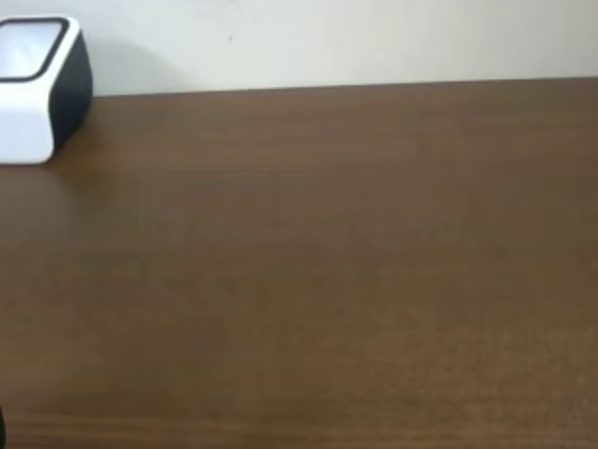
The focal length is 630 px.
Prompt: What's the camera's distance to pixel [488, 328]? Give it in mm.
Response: I'd say 334 mm.

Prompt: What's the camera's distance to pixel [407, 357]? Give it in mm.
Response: I'd say 322 mm.

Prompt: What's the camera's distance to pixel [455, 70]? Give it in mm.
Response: I'd say 600 mm.

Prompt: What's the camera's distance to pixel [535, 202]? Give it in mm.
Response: I'd say 428 mm.

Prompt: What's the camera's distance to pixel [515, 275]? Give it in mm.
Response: I'd say 368 mm.

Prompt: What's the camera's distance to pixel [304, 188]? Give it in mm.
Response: I'd say 462 mm.

